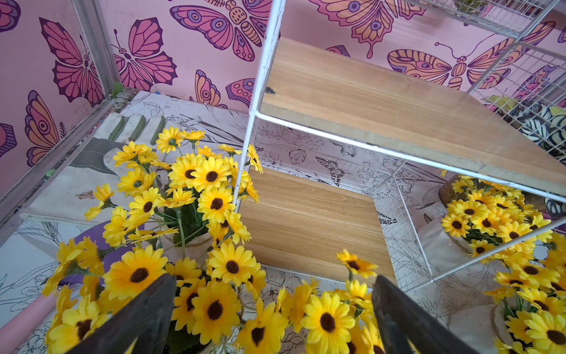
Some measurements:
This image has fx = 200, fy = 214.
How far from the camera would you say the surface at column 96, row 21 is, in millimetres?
444 millimetres.

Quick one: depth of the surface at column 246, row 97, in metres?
0.577 metres.

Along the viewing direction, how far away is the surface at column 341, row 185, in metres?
0.479 metres.

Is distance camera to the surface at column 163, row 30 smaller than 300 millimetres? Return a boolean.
False

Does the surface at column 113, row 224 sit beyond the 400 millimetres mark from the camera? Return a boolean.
False

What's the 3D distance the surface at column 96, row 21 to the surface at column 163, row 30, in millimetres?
138 millimetres.

